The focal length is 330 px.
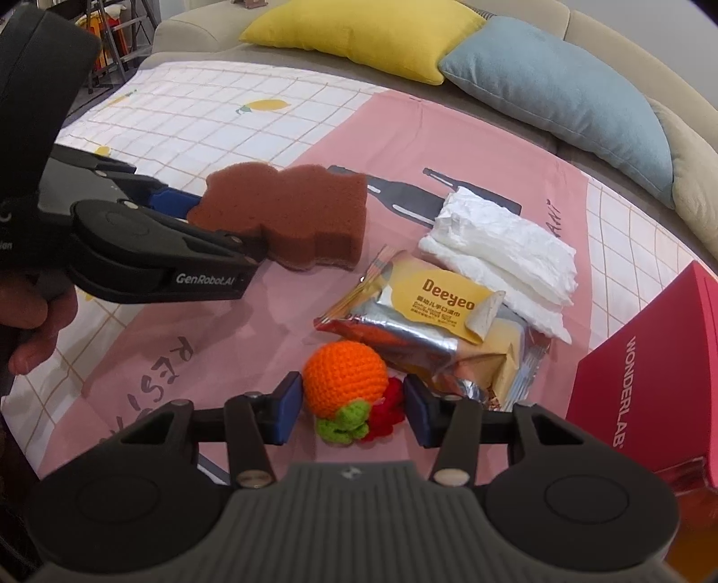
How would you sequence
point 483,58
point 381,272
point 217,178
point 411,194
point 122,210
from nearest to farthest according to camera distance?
point 122,210
point 381,272
point 217,178
point 411,194
point 483,58

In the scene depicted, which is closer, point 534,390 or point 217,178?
point 534,390

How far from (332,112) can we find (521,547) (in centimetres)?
41.9

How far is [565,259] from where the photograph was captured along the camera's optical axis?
222 millimetres

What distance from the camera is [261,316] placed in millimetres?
205

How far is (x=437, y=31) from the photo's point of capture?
40.4cm

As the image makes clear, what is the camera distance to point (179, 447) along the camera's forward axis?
6.3 cm

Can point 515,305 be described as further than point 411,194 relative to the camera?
No

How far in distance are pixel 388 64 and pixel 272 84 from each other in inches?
7.21

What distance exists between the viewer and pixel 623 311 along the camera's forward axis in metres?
0.234

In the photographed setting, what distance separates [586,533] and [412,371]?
136 millimetres

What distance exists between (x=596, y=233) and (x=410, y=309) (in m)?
0.268

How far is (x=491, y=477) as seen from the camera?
156 mm

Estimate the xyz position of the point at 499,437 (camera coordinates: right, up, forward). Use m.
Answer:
(0.040, -0.037, 0.082)

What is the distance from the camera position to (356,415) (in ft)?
0.413

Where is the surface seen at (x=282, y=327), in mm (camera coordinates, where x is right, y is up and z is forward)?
(-43, -15, 202)

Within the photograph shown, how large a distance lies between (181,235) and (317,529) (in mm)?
115

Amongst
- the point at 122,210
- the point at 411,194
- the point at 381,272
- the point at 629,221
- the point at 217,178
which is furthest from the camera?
the point at 629,221

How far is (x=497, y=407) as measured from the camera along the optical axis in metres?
0.148

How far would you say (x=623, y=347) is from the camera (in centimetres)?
15.0

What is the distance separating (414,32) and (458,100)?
13.8cm

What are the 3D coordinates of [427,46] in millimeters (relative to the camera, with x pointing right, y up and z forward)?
(112, 389, 394)

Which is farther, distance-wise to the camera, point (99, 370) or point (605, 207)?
point (605, 207)
